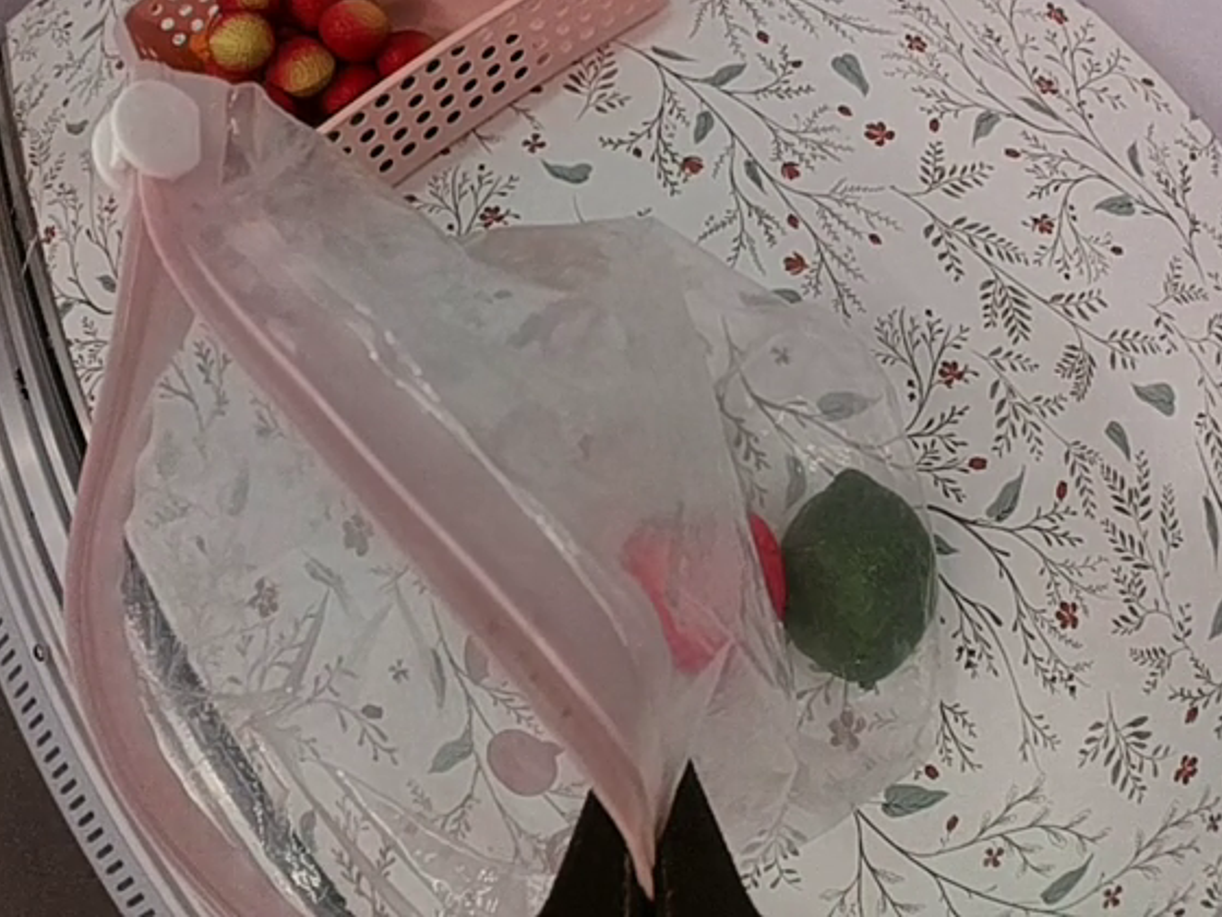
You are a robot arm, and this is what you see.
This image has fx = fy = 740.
Query: is the food @ (858, 551) over 4 cm wide
Return a boolean.
Result: True
Query: Give the depth of the food @ (858, 551) relative to the camera. Give it in centimeters. Round it.
Result: 27 cm
